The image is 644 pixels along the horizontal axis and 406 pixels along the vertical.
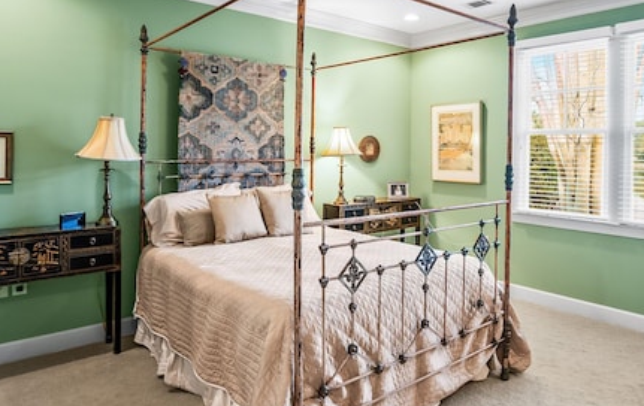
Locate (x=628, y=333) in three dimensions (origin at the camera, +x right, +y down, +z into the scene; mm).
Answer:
(2399, 1023, 3584)

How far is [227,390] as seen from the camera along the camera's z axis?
2378 mm

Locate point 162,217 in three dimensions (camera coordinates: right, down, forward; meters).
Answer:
(-1.15, 0.09, 3.63)

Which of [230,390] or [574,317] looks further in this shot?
[574,317]

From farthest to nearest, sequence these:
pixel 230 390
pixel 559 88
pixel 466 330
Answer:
pixel 559 88, pixel 466 330, pixel 230 390

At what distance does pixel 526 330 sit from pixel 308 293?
2267mm

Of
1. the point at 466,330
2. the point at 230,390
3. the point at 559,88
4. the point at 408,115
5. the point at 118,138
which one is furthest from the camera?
the point at 408,115

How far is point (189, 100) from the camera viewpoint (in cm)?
389

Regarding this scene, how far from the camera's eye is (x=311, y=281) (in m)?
2.52

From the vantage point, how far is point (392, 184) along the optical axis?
5260 mm

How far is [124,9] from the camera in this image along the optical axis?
12.1 ft

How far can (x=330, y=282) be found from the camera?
97.9 inches

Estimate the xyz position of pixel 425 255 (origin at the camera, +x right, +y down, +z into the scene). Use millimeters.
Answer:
(565, 285, 2571)

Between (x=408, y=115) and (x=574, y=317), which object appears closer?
(x=574, y=317)

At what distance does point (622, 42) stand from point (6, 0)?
454 centimetres

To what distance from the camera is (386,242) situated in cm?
346

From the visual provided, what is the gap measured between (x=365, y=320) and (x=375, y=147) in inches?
122

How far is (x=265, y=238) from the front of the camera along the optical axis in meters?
3.68

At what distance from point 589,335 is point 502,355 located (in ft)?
3.75

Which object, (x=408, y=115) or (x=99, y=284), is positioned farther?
(x=408, y=115)

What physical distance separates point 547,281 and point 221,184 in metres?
3.05

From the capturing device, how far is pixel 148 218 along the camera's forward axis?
12.1ft

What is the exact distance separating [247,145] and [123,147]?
1.07m
